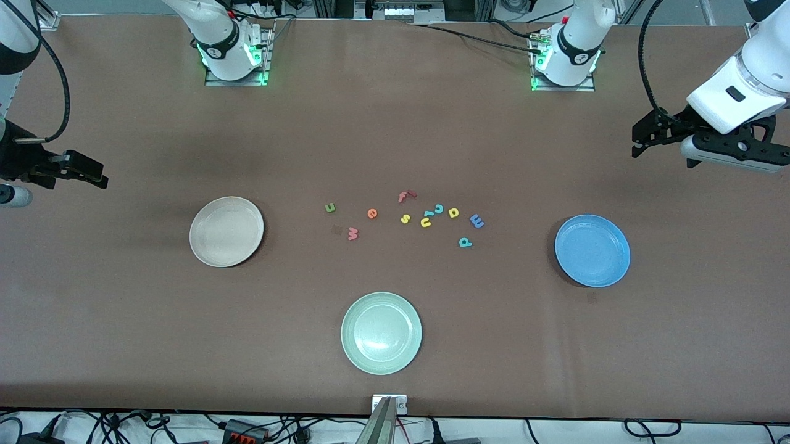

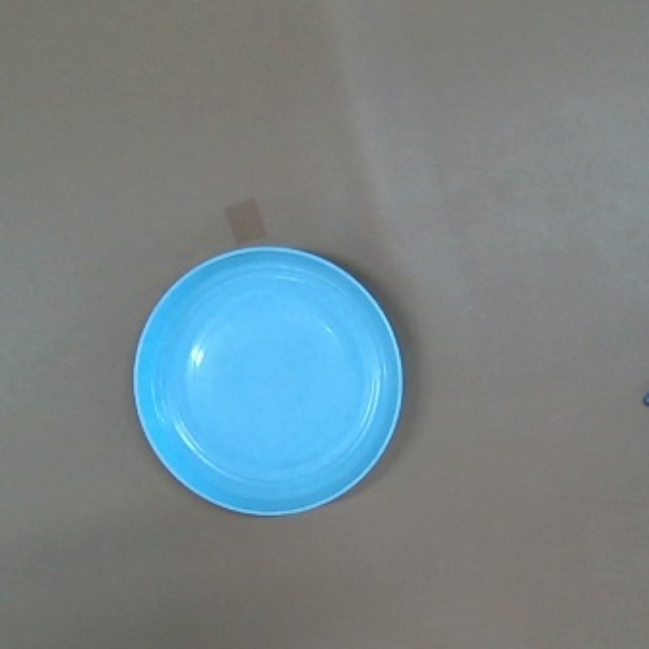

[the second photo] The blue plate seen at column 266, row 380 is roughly 0.199 metres across.
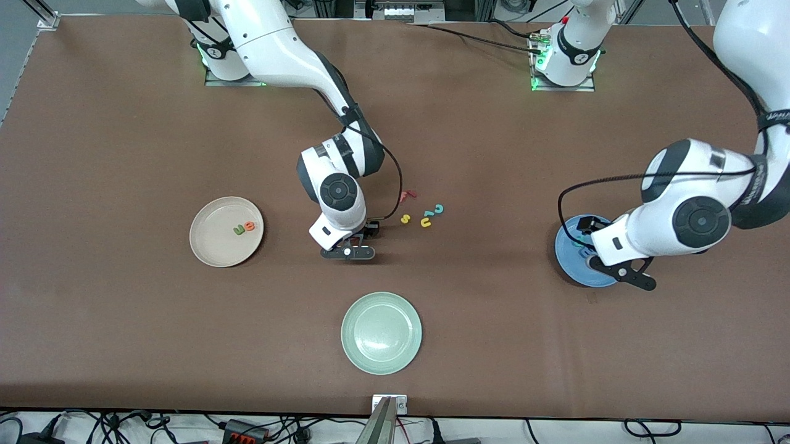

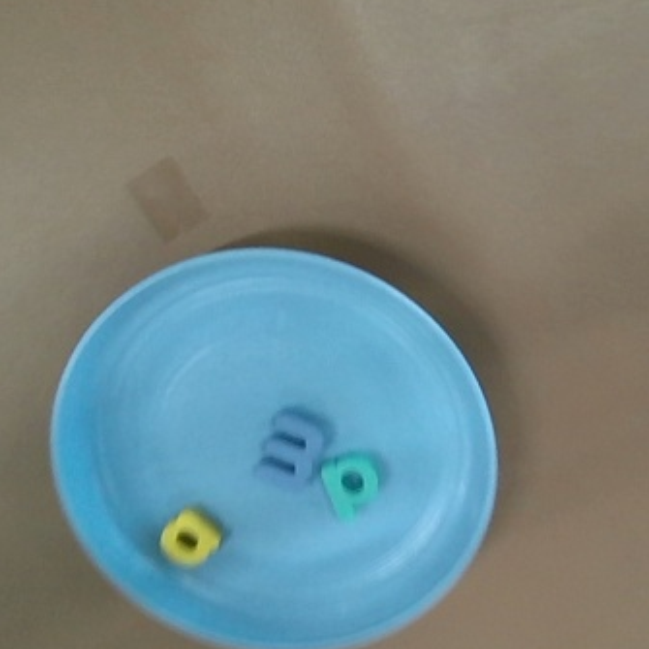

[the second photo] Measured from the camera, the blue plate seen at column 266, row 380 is 0.571 metres away.
